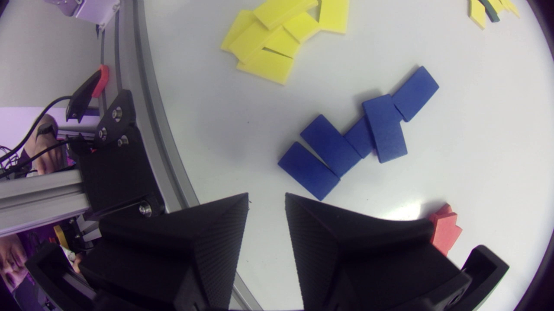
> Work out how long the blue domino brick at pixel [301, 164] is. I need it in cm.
About 4.2cm
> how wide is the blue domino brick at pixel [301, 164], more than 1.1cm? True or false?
True
